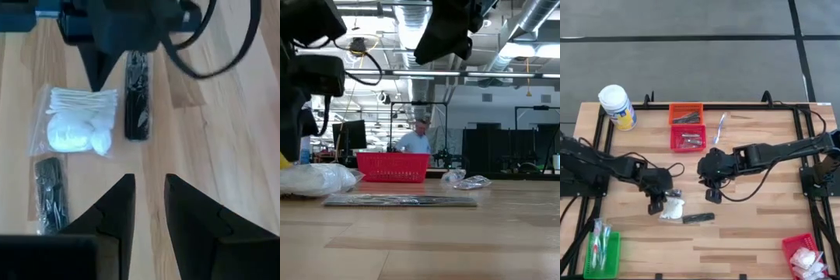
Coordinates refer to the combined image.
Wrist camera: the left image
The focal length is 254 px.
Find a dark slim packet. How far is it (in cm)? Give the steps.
Position in the image: (138, 92)
Edges: (124, 95), (149, 95)
Apparent size = 149 − 124 = 25 px
True size ≈ 3.0 cm
Depth = focal length × true size / apparent size = 254 × 3.0 / 25 = 30.5 cm
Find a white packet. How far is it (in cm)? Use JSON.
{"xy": [78, 121], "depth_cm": 28.7}
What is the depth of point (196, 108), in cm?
30.5
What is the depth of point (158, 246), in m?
0.259
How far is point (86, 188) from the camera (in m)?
0.284
